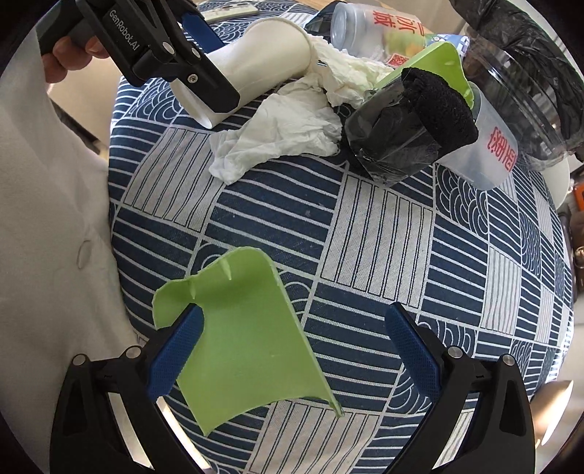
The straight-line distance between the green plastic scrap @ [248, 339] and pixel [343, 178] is 0.109 meters.
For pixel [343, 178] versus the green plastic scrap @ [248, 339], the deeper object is pixel [343, 178].
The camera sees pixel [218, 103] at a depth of 0.104 meters.
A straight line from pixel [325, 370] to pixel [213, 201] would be 0.116 meters long.
